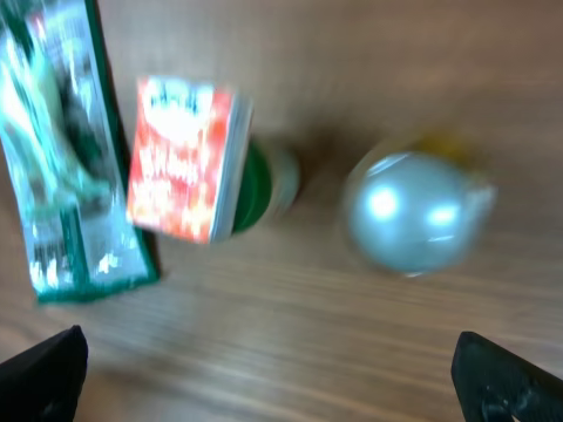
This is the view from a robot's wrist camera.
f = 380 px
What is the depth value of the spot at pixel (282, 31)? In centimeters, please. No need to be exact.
27 cm
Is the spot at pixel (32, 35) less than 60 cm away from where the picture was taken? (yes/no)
yes
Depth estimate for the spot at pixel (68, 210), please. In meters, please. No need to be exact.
0.33 m
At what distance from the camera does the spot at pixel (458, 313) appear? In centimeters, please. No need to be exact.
25 cm
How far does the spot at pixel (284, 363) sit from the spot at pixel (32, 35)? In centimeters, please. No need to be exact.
35 cm
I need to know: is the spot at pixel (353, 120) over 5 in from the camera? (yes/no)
yes
